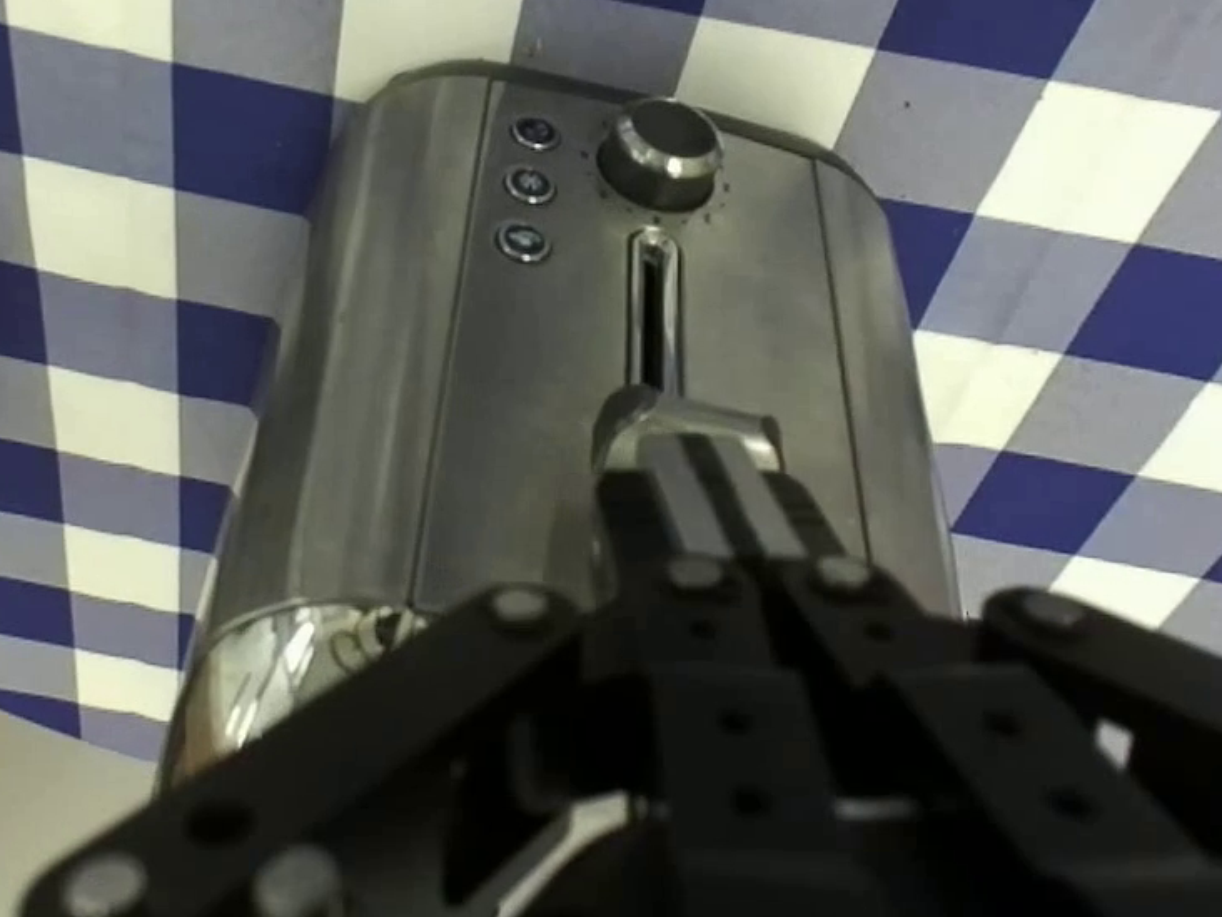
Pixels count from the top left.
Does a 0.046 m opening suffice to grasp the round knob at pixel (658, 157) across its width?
Yes
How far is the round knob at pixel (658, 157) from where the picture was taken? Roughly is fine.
27 cm
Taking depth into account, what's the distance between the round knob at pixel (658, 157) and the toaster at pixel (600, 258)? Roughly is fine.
3 cm
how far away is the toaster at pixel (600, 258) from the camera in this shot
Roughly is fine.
26 cm
